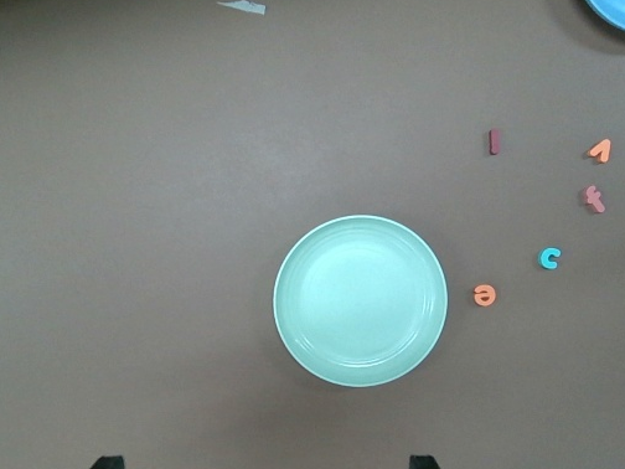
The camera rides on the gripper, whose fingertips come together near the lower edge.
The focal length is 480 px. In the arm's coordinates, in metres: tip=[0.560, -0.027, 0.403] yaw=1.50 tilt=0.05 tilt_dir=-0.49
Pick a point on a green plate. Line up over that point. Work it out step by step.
Green plate: pixel (360, 292)
Going straight down, the gripper lands at: (297, 292)
Gap right in the picture ≈ 0.073 m
Gap up in the picture ≈ -0.002 m
Picture right, in the arm's axes = (cos(yaw), sin(yaw)) = (cos(1.50), sin(1.50)) = (0.071, 0.997)
Picture up, in the arm's axes = (-sin(yaw), cos(yaw)) = (-0.997, 0.071)
Move = gap right · picture right + gap up · picture up = 0.073 · (0.071, 0.997) + (-0.002) · (-0.997, 0.071) = (0.007, 0.073) m
New position = tip + move = (0.560, -0.027) + (0.007, 0.073) = (0.567, 0.046) m
Length of the move = √(0.007² + 0.073²) = 0.073 m
Lined up already (within 0.02 m)? 0.073 ≥ 0.02, so no
